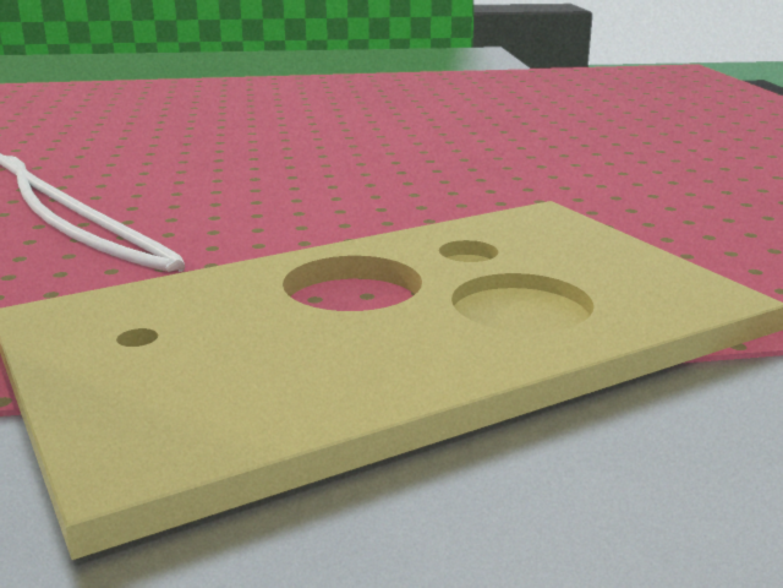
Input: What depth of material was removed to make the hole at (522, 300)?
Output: around 0.5 centimetres
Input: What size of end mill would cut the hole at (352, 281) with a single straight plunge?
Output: around 4.4 centimetres
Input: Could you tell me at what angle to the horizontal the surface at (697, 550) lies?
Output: around 0 deg
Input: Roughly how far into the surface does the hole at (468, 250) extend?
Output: around 0.5 centimetres
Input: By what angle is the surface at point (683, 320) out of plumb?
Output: around 90 deg
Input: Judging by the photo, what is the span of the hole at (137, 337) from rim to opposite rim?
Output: around 1.1 centimetres
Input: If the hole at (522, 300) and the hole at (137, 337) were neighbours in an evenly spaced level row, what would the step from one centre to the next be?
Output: around 11.2 centimetres
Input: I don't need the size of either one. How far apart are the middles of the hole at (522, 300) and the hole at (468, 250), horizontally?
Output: around 4.3 centimetres
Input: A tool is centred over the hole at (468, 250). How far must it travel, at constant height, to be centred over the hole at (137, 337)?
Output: around 11.7 centimetres
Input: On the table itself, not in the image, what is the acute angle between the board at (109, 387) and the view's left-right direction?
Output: around 29 deg
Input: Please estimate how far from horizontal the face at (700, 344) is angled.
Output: around 90 deg
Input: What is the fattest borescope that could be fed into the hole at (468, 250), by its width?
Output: around 2.0 centimetres
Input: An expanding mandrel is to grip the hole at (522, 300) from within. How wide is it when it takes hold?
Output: around 4.3 centimetres
